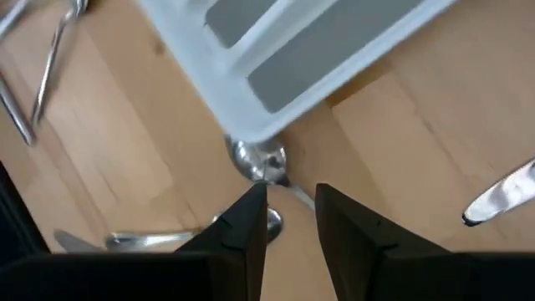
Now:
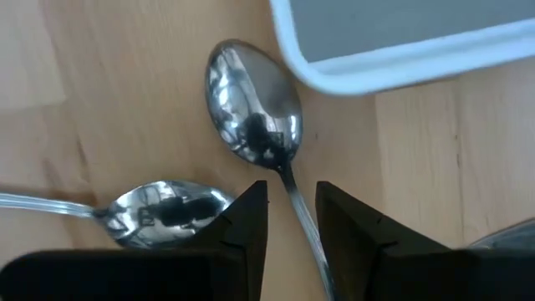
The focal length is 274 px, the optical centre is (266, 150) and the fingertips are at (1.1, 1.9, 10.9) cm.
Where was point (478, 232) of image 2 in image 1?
[484, 180]
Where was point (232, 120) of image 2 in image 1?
[253, 166]
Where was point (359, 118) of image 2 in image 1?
[328, 129]
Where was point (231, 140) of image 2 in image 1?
[257, 178]
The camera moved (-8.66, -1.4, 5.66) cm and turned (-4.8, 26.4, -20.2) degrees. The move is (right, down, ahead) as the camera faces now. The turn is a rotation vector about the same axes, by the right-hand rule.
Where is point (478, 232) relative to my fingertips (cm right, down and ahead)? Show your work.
In image 1: (484, 180)
Lens distortion: small
Corrected for the turn = (484, 180) rotated by (4.8, -26.4, 20.2) degrees = (311, 193)
Shift in x = 311 - 478 = -167 px
Pixels from centre = 311 - 266 = 45 px
Depth = (focal length × move right - pixels from centre × move ahead) / shift = (274 × (-8.66) - 45 × 5.66) / (-167) = (-2372.84 - 254.7) / (-167) = -2627.54 / (-167) = 15.7 cm
Right of the camera ≈ 12.3 cm
Down from the camera ≈ 4.7 cm
From the fingertips = (right, down, depth) - fingertips = (12.3, 4.7, 15.7) - (1.1, 1.9, 10.9) = (11.2, 2.8, 4.8) cm
If I closed now, would that point be between the fingertips? no
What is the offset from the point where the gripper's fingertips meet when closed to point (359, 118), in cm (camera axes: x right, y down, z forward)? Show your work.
In image 1: (328, 129)
Lens distortion: small
Corrected for the turn = (328, 129) rotated by (4.8, -26.4, 20.2) degrees = (210, 106)
Shift in x = 210 - 359 = -149 px
Pixels from centre = 210 - 266 = -56 px
Depth = (focal length × move right - pixels from centre × move ahead) / shift = (274 × (-8.66) - (-56) × 5.66) / (-149) = (-2372.84 - (-316.96)) / (-149) = -2055.88 / (-149) = 13.8 cm
Right of the camera = (x - centre x) × depth / focal length = (359 - 266) × 13.8 / 274 = 4.7 cm
Down from the camera = (y - centre y) × depth / focal length = (118 - 150) × 13.8 / 274 = -1.6 cm
From the fingertips = (right, down, depth) - fingertips = (4.7, -1.6, 13.8) - (1.1, 1.9, 10.9) = (3.6, -3.5, 2.9) cm
If I closed now, would that point be between the fingertips? no
